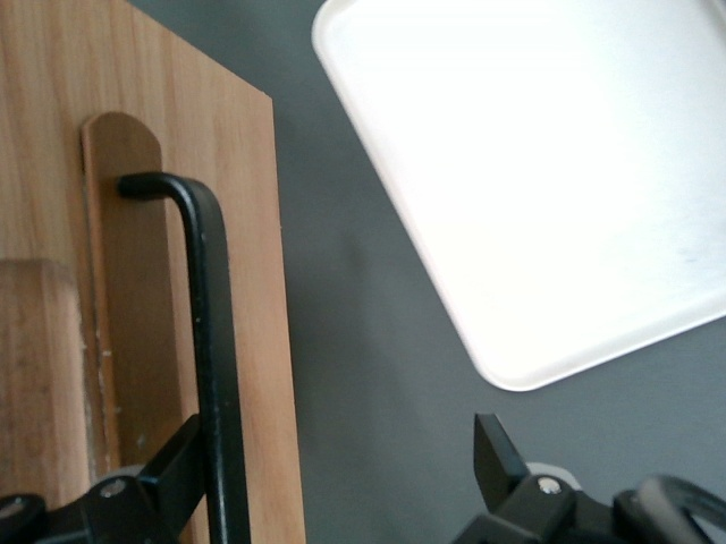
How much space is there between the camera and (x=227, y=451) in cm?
12.7

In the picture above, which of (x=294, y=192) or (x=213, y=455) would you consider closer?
(x=213, y=455)

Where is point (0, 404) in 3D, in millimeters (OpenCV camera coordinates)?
(-110, 39, 129)

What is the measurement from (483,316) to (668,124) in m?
0.203

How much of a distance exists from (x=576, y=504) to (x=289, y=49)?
44.1cm

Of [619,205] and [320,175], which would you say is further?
[320,175]

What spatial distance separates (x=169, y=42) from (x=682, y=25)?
35.5 centimetres

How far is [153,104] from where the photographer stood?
16.8 centimetres

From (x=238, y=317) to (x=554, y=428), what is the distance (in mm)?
290

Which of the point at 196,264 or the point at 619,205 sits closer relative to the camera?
the point at 196,264

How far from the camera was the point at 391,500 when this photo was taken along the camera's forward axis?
16.25 inches

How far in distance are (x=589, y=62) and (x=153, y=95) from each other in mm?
324

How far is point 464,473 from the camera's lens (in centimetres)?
39.0

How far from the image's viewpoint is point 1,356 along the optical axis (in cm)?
12.9

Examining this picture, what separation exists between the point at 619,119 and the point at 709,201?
0.089 meters

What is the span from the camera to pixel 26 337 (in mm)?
131

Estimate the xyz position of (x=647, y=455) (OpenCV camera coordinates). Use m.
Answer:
(0.221, 0.145, 0.342)

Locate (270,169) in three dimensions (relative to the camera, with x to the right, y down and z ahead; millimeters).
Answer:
(-56, -59, 251)

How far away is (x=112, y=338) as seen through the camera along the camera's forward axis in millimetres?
134

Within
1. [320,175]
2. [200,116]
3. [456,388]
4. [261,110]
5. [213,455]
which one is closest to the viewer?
[213,455]

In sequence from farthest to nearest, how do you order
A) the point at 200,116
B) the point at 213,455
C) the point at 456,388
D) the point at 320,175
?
the point at 320,175 → the point at 456,388 → the point at 200,116 → the point at 213,455

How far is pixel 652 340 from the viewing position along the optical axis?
13.27 inches

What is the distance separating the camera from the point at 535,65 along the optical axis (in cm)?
35.3
